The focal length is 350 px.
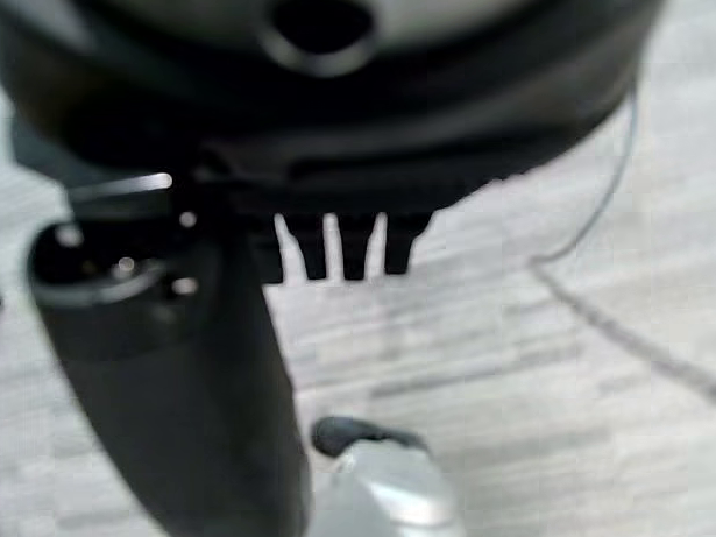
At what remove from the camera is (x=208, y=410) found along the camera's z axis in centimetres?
6.4

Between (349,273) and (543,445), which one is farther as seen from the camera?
(543,445)

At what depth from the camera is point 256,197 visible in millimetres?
63

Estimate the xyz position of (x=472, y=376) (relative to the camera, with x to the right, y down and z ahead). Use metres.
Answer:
(0.177, 0.168, 0.543)

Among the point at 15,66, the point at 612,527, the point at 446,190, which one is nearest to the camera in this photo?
the point at 15,66

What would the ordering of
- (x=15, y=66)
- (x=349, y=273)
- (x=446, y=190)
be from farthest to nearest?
1. (x=349, y=273)
2. (x=446, y=190)
3. (x=15, y=66)

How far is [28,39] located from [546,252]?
616 millimetres

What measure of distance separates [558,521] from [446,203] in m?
0.628

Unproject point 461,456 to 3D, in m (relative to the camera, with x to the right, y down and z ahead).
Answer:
(0.157, 0.284, 0.526)

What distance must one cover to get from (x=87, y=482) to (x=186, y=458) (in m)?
0.730

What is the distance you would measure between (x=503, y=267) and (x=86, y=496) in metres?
0.787

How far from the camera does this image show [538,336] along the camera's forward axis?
0.540 meters

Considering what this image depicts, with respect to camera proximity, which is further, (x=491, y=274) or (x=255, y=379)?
(x=491, y=274)

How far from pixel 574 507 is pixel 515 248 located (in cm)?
38.5

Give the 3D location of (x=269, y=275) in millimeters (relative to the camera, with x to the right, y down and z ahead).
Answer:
(-33, 3, 129)

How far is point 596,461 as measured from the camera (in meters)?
0.505

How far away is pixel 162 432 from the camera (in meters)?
0.064

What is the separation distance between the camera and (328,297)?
600 mm

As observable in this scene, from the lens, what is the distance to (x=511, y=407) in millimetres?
529

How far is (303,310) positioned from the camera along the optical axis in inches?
23.75

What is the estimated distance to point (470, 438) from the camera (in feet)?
1.735

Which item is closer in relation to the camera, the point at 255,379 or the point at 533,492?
the point at 255,379

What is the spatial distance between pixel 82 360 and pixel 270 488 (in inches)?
1.98
